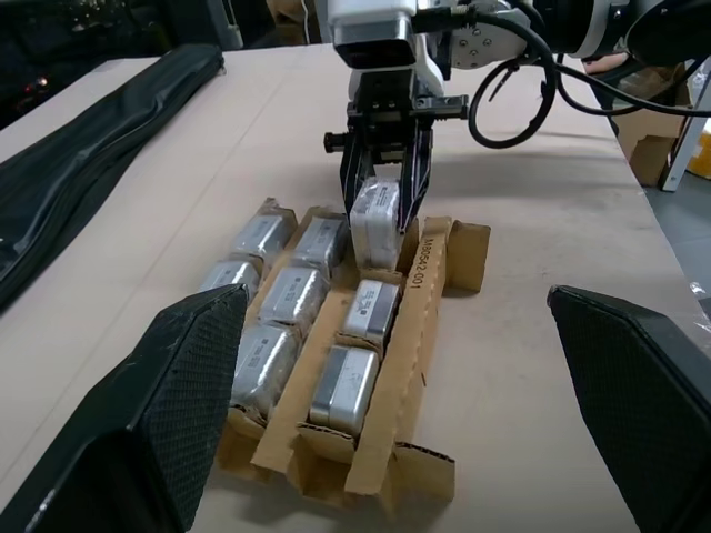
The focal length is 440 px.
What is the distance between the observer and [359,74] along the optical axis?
275 mm

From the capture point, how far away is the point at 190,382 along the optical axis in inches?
2.76

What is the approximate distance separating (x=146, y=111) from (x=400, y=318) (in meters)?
0.443

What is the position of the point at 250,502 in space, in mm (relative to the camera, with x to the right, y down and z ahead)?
(-50, 109, 202)

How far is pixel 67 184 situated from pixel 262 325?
0.977ft

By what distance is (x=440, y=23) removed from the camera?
0.774ft

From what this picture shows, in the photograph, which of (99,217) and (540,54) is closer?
(540,54)

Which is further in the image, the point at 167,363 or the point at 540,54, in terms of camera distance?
the point at 540,54

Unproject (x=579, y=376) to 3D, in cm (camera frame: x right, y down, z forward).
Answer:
(4.6, 2.3, 9.1)

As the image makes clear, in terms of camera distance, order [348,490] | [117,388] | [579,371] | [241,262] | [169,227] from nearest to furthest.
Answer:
1. [117,388]
2. [579,371]
3. [348,490]
4. [241,262]
5. [169,227]

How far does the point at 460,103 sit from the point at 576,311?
20.7 cm

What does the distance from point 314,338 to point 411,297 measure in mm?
58

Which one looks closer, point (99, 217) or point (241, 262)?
point (241, 262)

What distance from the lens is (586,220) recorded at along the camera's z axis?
0.317 meters

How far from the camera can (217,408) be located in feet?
0.270

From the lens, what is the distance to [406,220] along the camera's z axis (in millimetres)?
250

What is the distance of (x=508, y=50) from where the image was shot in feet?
1.007

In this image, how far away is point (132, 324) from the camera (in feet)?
0.976

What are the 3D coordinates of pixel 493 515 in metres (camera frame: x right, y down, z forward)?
(0.057, 0.104, 0.183)

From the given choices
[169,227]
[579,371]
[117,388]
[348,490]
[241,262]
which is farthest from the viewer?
[169,227]

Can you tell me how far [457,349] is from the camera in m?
0.249

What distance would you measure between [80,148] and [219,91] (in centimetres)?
22.6

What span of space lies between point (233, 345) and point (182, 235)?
302 millimetres
